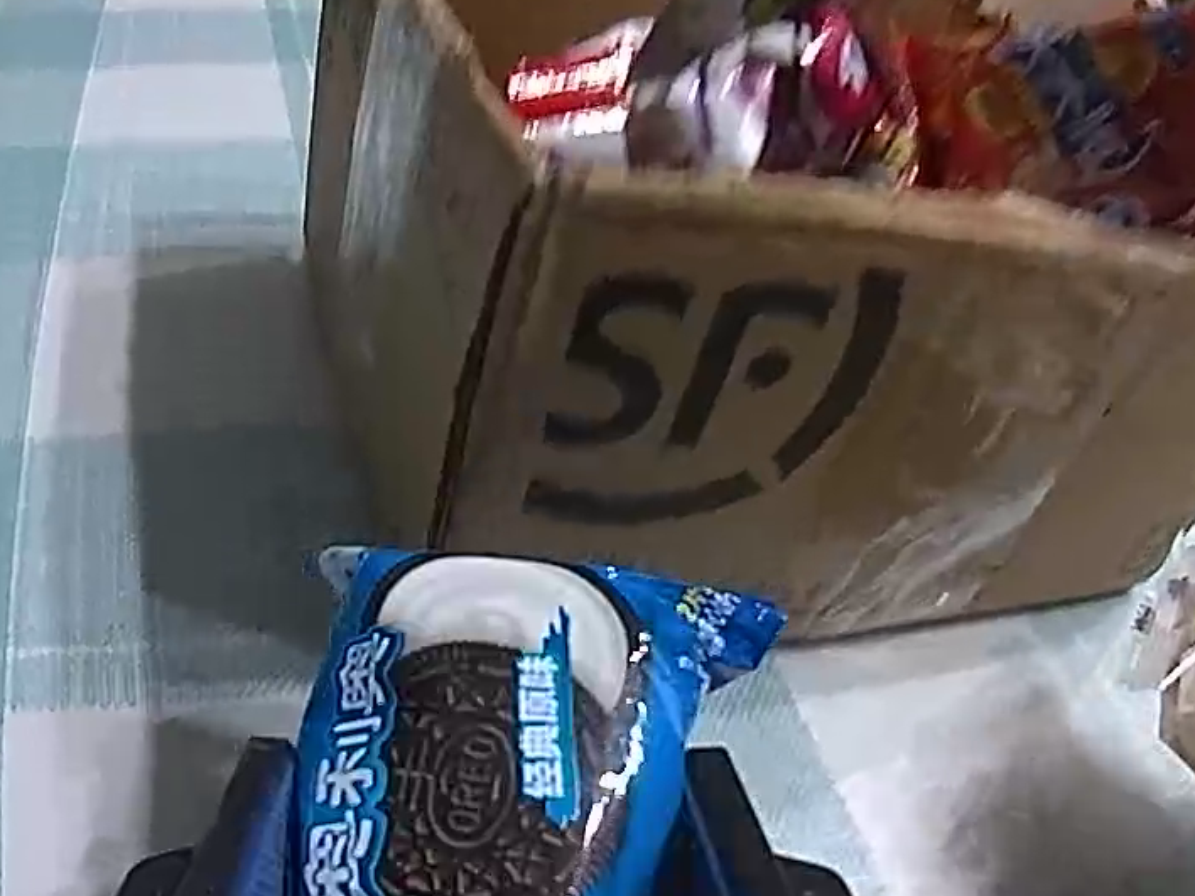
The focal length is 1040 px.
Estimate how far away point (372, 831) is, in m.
0.096
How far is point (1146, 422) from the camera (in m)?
0.204
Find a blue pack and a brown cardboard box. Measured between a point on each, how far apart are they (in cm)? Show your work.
Blue pack: pixel (503, 712), depth ≈ 10.3 cm
Brown cardboard box: pixel (859, 409), depth ≈ 17.9 cm
Offset in the image plane ≈ 7.6 cm
Depth offset = 17.9 - 10.3 = 7.6 cm
Distance = √(offset in the image plane² + depth offset²) = √(7.6² + 7.6²) = 10.7 cm
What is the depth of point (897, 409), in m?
0.181
